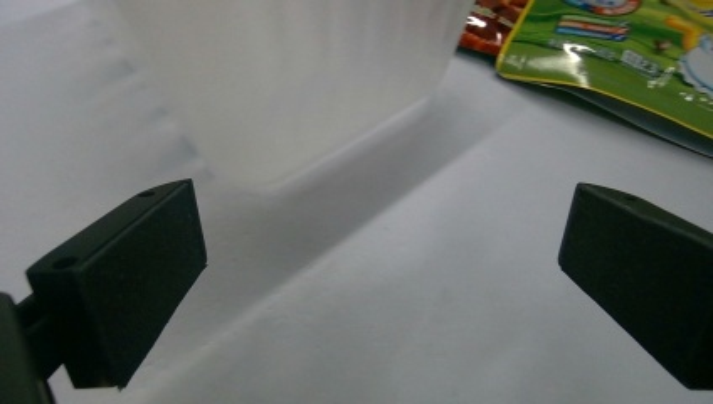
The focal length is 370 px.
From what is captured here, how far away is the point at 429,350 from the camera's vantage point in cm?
12.8

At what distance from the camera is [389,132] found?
0.18 metres

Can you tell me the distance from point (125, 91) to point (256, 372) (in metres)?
0.16

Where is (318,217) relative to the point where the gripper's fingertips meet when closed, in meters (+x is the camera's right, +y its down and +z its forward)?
(-0.026, 0.005, 0.043)

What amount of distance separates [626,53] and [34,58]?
32.1 cm

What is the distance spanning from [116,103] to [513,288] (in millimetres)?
207

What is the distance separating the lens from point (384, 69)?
149mm

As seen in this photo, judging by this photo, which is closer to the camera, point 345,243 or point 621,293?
point 621,293

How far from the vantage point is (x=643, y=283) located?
7.1cm

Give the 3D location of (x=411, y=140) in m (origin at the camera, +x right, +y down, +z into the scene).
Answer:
(0.027, -0.030, 0.180)

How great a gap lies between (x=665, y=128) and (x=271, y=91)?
0.20m

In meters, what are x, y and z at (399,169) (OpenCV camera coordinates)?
(0.020, -0.015, 0.170)

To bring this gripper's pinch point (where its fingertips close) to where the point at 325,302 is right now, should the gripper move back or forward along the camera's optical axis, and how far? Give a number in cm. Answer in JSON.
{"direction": "forward", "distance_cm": 2.4}

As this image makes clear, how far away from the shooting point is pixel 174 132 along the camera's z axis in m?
0.18

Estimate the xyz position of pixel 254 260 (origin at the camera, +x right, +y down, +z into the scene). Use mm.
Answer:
(-40, 23, 144)

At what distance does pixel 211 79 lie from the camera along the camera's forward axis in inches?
3.93

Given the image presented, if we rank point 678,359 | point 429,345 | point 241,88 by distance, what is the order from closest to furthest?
point 678,359, point 241,88, point 429,345

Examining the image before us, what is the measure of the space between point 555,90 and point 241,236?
18.8 centimetres

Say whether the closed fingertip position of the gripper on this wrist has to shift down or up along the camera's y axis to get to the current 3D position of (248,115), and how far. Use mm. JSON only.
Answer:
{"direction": "up", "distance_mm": 30}

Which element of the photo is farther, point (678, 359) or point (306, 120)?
point (306, 120)

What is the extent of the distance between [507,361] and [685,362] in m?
0.07

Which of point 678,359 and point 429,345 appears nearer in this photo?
point 678,359

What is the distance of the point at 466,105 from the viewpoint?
0.644 feet

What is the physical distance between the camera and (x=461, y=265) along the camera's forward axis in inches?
5.72

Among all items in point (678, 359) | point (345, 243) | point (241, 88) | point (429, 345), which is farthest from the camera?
point (345, 243)

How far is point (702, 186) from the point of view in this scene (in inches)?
6.81

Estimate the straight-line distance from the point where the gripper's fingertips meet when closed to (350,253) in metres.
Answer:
0.04
